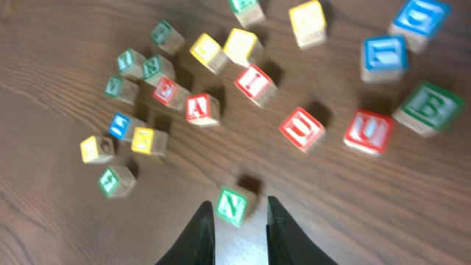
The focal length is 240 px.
If you rotated the image a half turn, which side of the green block at column 432, row 105 would the yellow cube at column 243, row 47 be on, left or right?
Answer:
right
Suppose the robot spins its wrist half a turn around the camera's viewing axis. Would the green block at column 432, row 105 then appear left or right of the yellow cube at column 243, row 47?
Answer:
left
Reading the image line by line, starting at the top like a page of text, which of the yellow-topped cube at column 207, row 51 or the red-lettered wooden cube at column 303, row 129 comes earlier?
Answer:
the yellow-topped cube
If the red-lettered wooden cube at column 303, row 129 is to end up where the yellow-topped cube at column 207, row 51 is now, must it go right or left in the camera view?
Answer:
left
For someone standing opposite the camera and facing it, is the red-lettered wooden cube at column 303, row 129 to their right or left of the yellow-topped cube at column 207, row 51?
Answer:
left
With y measured upward from the image's bottom edge, which of the red-lettered wooden cube at column 303, row 129 or the yellow-topped cube at column 207, row 51 comes first when sorting by y descending?
Answer:
the yellow-topped cube
